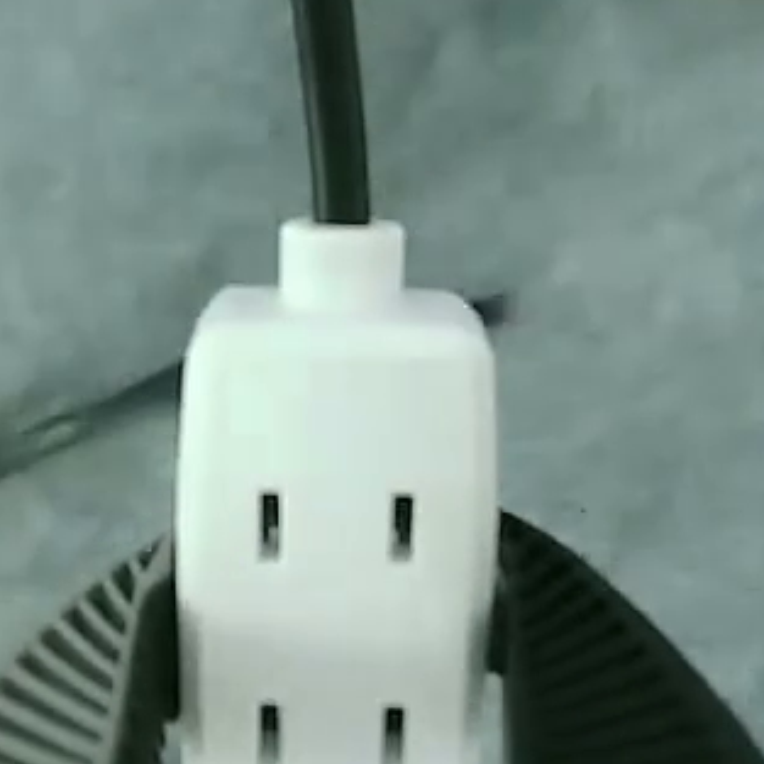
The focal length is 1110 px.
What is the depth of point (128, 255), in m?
0.17
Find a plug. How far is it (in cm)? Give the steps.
Location: (338, 430)
Edge pixels: (176, 513), (496, 513)
Span in the image = 496 − 176 = 320 px
Real span ≈ 3.0 cm
Distance = focal length × real span / span in the image = 1110 × 3.0 / 320 = 10.4 cm
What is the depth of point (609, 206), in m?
0.17
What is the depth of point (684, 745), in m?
0.08
